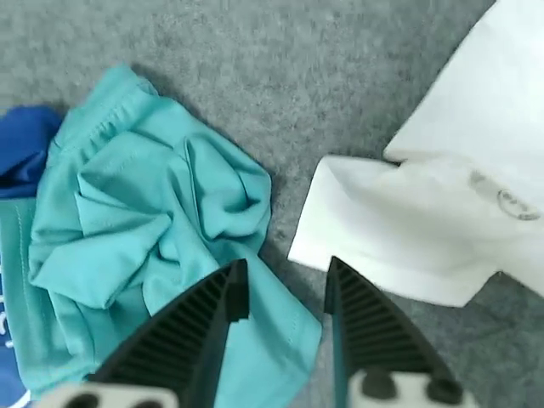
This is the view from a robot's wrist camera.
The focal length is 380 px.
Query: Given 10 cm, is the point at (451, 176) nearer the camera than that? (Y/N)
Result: N
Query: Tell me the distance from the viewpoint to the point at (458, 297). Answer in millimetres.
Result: approximately 229 mm
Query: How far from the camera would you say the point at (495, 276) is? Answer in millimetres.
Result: approximately 228 mm
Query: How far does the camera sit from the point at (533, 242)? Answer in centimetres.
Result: approximately 21.9 cm
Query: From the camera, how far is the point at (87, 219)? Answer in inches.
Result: approximately 8.0 in
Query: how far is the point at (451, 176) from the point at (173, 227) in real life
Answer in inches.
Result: approximately 6.3 in
